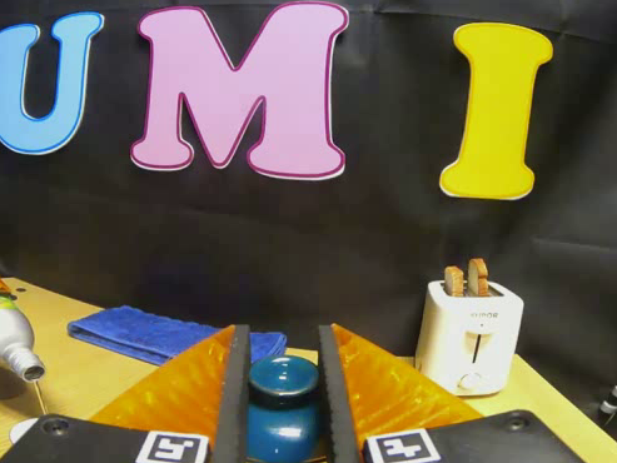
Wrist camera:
> Say whether the lid at pixel (282, 408) is located less than 280 mm from the camera that shot this.
Yes
> Say whether the surface at (308, 63) is located less than 1000 mm from the camera that shot this.
Yes
> Say whether the surface at (502, 140) is located less than 1200 mm from the camera that shot this.
Yes
> Say whether the surface at (274, 323) is located less than 1200 mm from the camera that shot this.
Yes
> Say whether the surface at (240, 217) is located less than 400 mm from the camera that shot this.
No
> Say whether the surface at (21, 247) is located less than 2000 mm from the camera that shot this.
Yes
> Report the point-to-point distance between the surface at (308, 63) and the lid at pixel (282, 408). In millimetres, please.
555 mm
